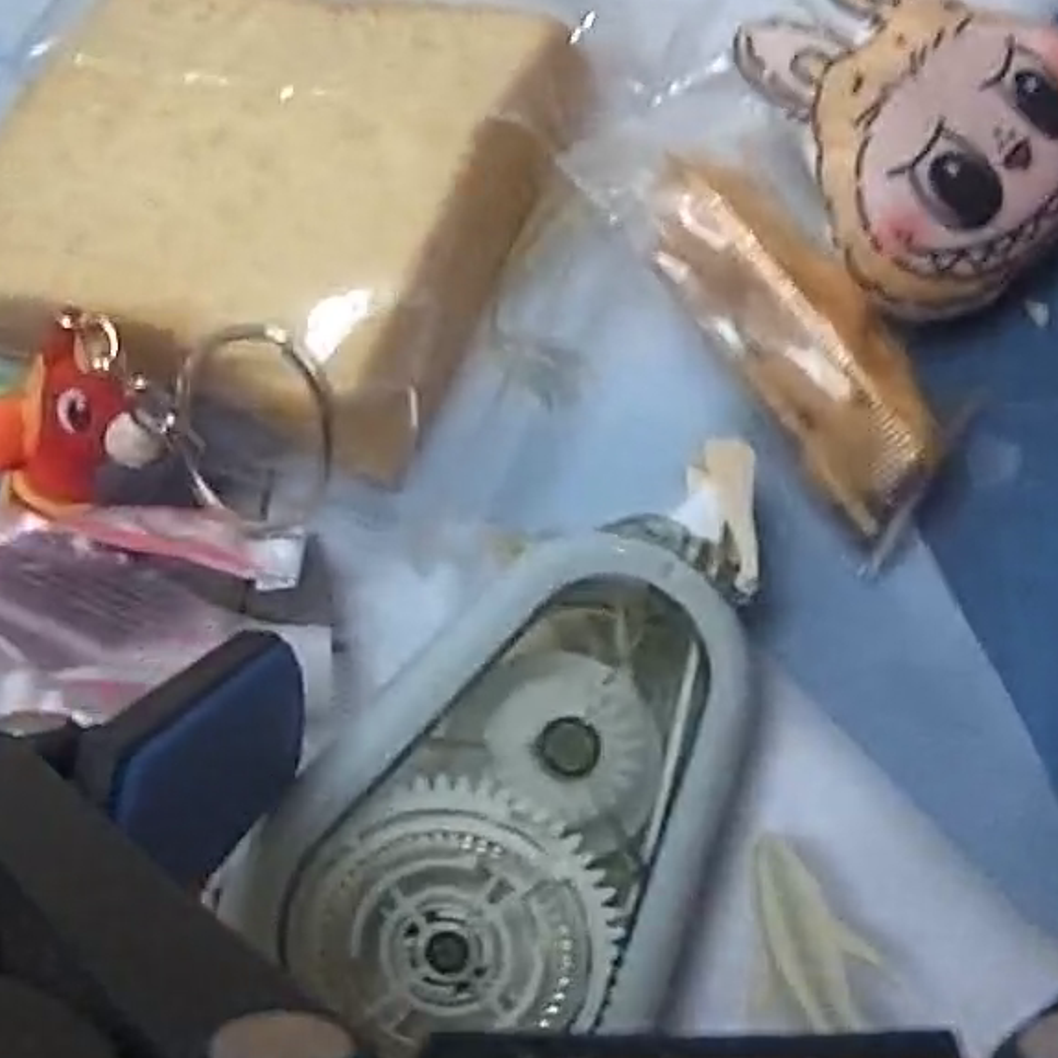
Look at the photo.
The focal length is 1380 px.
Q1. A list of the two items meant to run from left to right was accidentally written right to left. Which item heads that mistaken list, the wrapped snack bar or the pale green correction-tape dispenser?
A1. The wrapped snack bar

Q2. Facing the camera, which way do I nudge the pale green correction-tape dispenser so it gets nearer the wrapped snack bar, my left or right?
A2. Left

